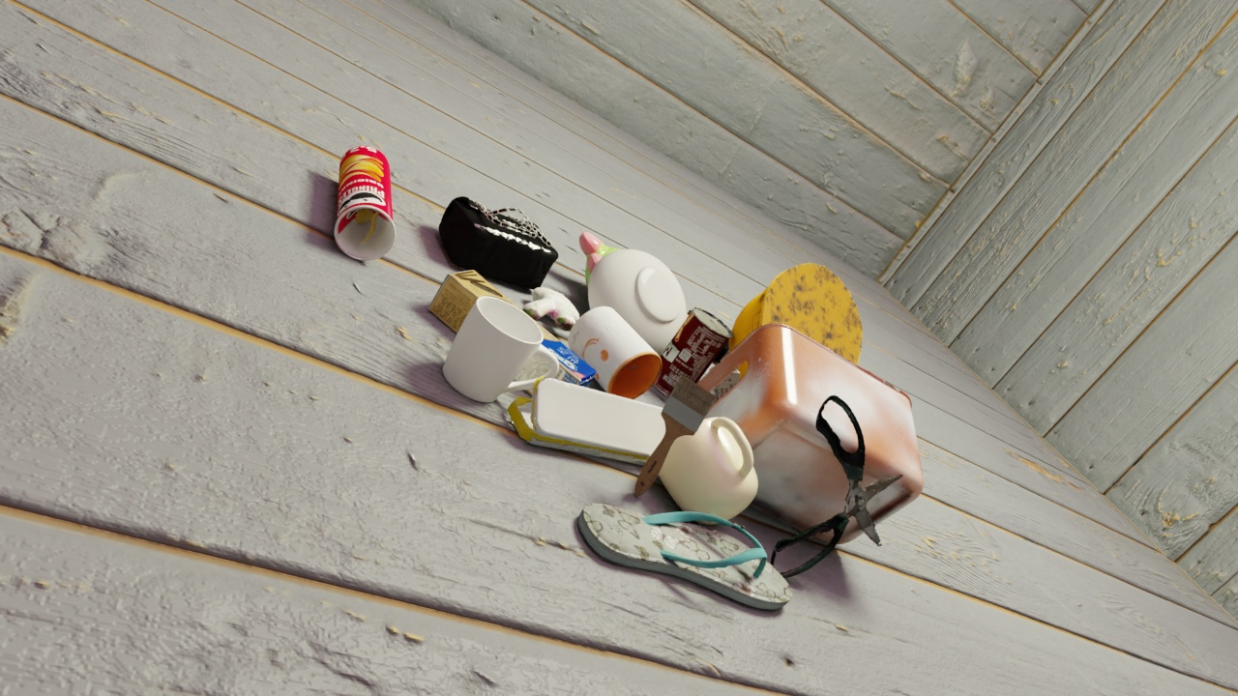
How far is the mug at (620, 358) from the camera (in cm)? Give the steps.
Opposite edges: (578, 319), (649, 389)
Actual span ≈ 13.0 cm
Span in the image = √((649 - 578)² + (389 - 319)²) = 100 px
Focal length ≈ 890 px
Depth = focal length × actual span / span in the image = 890 × 13.0 / 100 = 115.7 cm
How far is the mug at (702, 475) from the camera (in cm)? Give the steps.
Opposite edges: (724, 417), (724, 518)
Actual span ≈ 11.3 cm
Span in the image = 518 - 417 = 101 px
Depth = focal length × actual span / span in the image = 890 × 11.3 / 101 = 99.6 cm
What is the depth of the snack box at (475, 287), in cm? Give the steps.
Opposite edges: (449, 273), (583, 384)
Actual span ≈ 20.6 cm
Span in the image = √((583 - 449)² + (384 - 273)²) = 174 px
Depth = focal length × actual span / span in the image = 890 × 20.6 / 174 = 105.4 cm
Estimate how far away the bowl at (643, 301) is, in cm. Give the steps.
Opposite edges: (595, 263), (684, 321)
Actual span ≈ 15.9 cm
Span in the image = √((684 - 595)² + (321 - 263)²) = 106 px
Depth = focal length × actual span / span in the image = 890 × 15.9 / 106 = 133.5 cm
